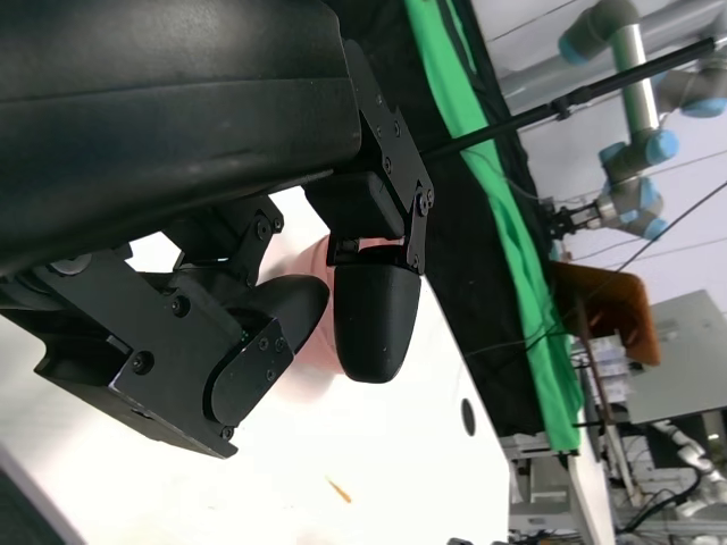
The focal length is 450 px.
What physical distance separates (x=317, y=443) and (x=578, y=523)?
1177mm

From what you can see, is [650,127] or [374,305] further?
[650,127]

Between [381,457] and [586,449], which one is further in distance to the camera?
[586,449]

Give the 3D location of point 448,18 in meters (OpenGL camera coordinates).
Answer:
(0.163, 0.528, -0.928)

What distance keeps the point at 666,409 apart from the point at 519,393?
2.016 ft

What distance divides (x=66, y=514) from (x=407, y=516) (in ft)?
1.096

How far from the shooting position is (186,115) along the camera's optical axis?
2.50 inches

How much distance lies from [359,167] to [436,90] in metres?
0.740

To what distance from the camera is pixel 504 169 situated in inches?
39.94

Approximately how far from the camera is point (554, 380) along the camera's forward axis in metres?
0.999

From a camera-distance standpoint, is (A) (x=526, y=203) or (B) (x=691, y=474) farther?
(B) (x=691, y=474)

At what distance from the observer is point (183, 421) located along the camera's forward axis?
0.089 m

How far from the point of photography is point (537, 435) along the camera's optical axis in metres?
1.072

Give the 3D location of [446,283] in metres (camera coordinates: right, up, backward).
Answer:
(0.166, -0.023, -0.969)

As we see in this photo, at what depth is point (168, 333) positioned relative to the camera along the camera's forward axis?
0.276 feet

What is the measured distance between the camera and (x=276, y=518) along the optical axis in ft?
0.984

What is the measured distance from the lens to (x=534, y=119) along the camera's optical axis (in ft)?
2.931
